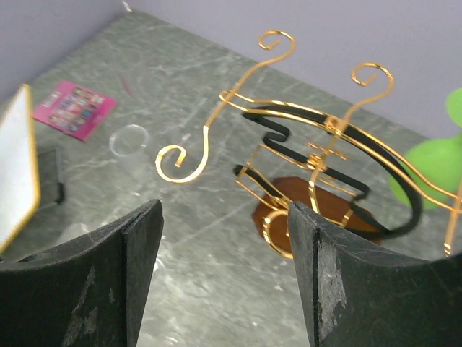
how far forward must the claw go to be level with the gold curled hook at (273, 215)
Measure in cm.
18.3
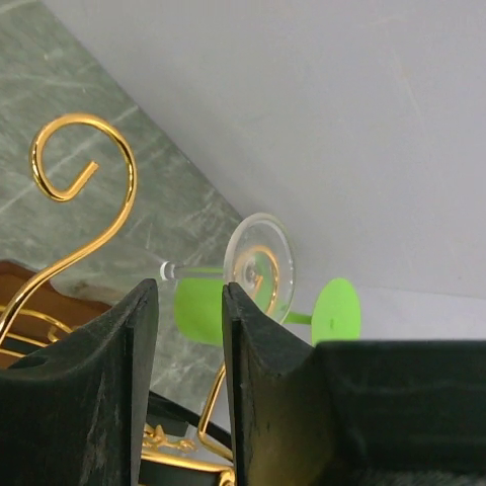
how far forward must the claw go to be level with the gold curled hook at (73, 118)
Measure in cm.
5.4
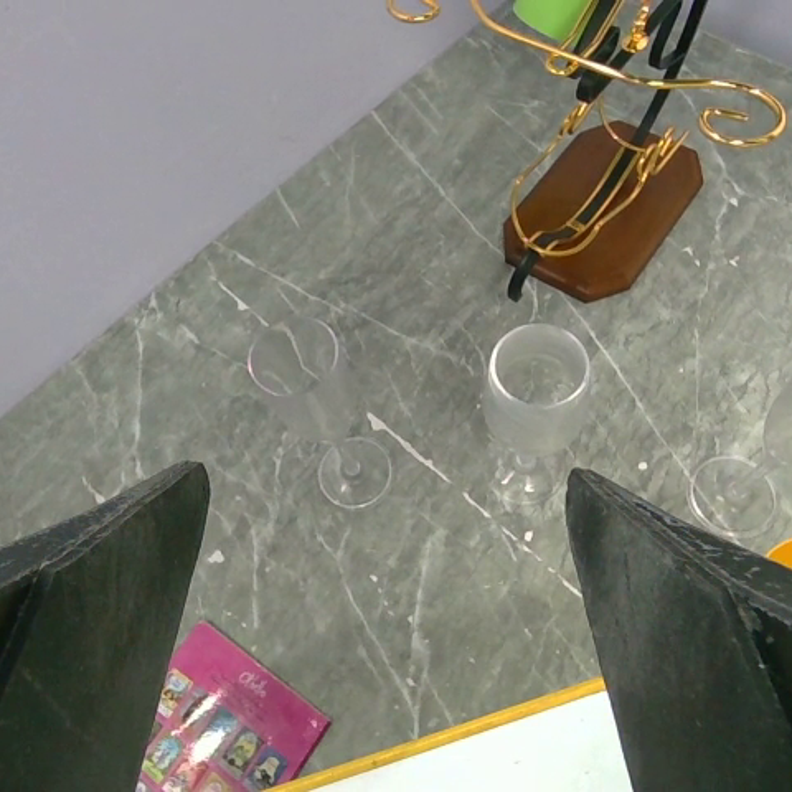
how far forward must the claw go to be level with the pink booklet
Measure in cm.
3.8
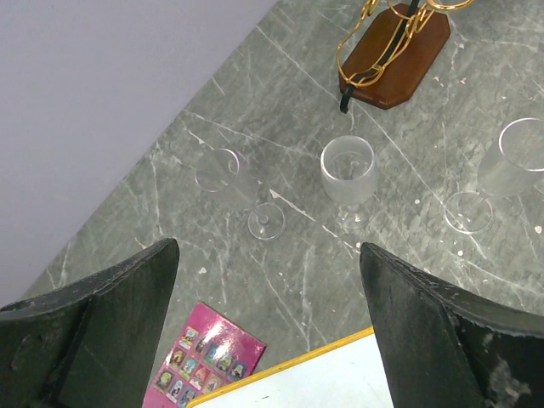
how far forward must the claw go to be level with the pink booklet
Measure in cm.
7.1
